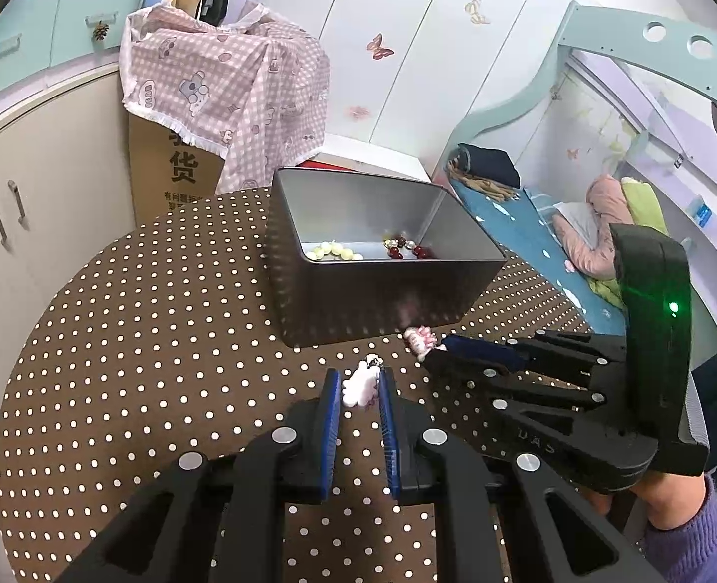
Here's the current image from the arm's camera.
Which is farther away in this picture, the white-pink charm at (x=361, y=389) or the metal tin at (x=361, y=291)?
1) the metal tin
2) the white-pink charm
1
Need to know the nearer one: the surface at (x=350, y=233) or the dotted counter at (x=137, y=340).
1) the dotted counter at (x=137, y=340)
2) the surface at (x=350, y=233)
1
how far away is the white-pink charm at (x=361, y=389) from the surface at (x=549, y=356)
1) 25 centimetres
2) 12 centimetres
2
Find the distance between the surface at (x=215, y=475) and the camera.
1) 4 centimetres
2) 6 centimetres
2
what's the real distance the metal tin at (x=361, y=291) to the dotted counter at (x=137, y=340)
1) 10 centimetres
2) 19 centimetres
3) 14 centimetres
3
In terms of distance from the camera, does the surface at (x=364, y=502) exceed the surface at (x=426, y=160)?
1) No
2) Yes
1
